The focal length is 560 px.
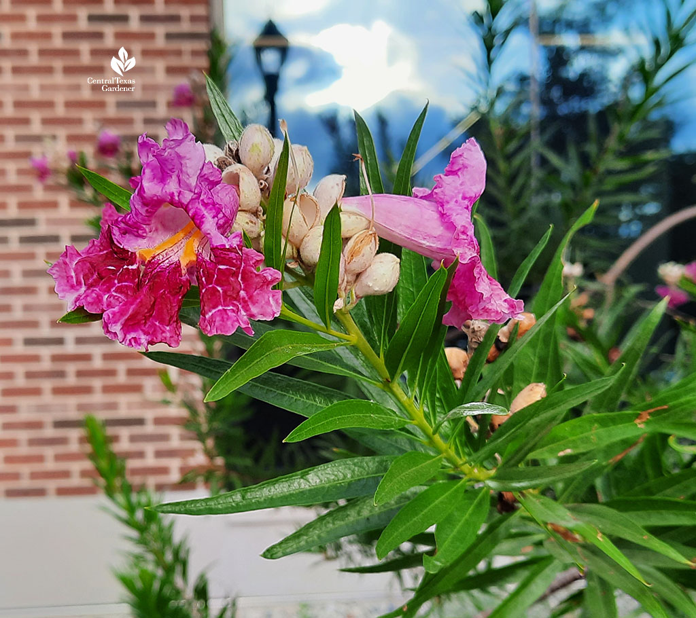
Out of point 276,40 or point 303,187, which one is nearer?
point 303,187

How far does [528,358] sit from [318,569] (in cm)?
201

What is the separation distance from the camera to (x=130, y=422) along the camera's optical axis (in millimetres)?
2004

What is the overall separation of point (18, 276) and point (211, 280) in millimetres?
2088

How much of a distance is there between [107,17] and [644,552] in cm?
214

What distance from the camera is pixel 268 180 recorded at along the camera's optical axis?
0.23 m

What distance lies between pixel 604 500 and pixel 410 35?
1.92 meters

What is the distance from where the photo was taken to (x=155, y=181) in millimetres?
201

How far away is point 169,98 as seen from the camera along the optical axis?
75.7 inches

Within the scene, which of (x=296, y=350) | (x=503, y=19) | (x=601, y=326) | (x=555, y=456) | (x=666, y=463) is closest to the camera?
(x=296, y=350)

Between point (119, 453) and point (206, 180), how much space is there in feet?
6.62

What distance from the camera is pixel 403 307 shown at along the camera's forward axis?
30cm

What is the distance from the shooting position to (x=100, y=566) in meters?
2.09

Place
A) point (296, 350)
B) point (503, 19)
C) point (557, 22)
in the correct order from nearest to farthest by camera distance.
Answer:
point (296, 350) < point (503, 19) < point (557, 22)

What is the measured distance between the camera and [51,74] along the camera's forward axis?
1.90 m

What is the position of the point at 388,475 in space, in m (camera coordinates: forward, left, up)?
(0.23, -0.02, -0.07)

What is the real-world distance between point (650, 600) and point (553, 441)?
0.09m

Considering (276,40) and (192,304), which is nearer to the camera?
(192,304)

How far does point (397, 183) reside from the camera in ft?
0.89

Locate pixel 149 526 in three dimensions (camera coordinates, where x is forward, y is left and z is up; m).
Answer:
(0.87, 0.31, -0.34)

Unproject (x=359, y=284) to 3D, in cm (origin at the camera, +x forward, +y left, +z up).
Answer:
(24, -1, 1)

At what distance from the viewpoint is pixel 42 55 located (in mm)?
1884

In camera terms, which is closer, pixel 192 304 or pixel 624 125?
pixel 192 304
